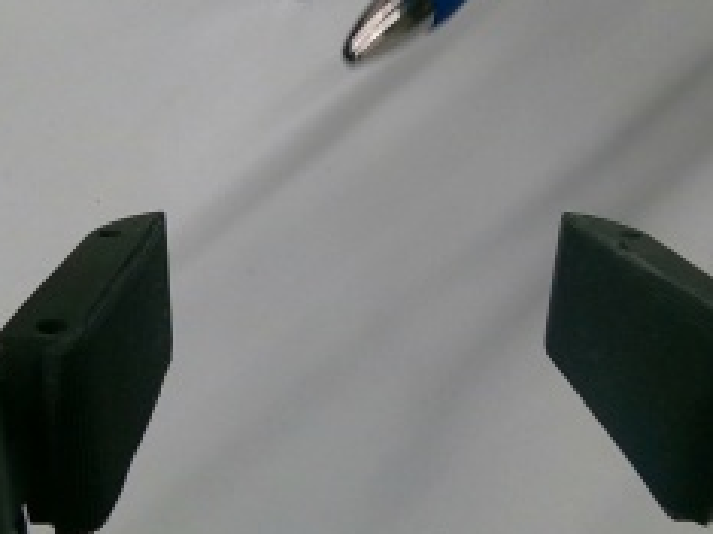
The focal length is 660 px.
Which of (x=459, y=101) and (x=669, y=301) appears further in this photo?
(x=459, y=101)

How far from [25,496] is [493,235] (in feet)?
0.601

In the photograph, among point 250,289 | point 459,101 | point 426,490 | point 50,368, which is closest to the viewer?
point 50,368

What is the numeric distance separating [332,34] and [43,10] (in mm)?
125

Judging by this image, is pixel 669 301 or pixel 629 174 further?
pixel 629 174

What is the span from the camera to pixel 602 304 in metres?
0.096

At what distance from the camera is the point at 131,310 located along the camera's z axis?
0.086m

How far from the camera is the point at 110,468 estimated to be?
0.077 metres

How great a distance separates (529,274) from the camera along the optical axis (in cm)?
22.4

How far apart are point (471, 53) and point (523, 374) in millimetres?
123

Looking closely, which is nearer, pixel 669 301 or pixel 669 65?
pixel 669 301

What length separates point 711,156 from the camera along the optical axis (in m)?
0.236

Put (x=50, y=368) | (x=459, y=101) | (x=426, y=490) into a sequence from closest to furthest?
(x=50, y=368)
(x=426, y=490)
(x=459, y=101)

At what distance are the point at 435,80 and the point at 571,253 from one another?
0.163m

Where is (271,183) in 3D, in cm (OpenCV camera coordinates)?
(-3.1, -3.1, 23.9)

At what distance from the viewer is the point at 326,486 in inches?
8.06

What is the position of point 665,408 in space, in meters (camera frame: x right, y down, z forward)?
(0.038, 0.017, 0.084)

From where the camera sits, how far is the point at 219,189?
0.785 feet

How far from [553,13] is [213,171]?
145 millimetres

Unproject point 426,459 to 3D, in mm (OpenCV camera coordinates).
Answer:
(21, 60, 207)

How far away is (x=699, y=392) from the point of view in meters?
0.079

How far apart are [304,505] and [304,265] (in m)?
0.078

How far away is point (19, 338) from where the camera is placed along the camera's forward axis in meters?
0.070
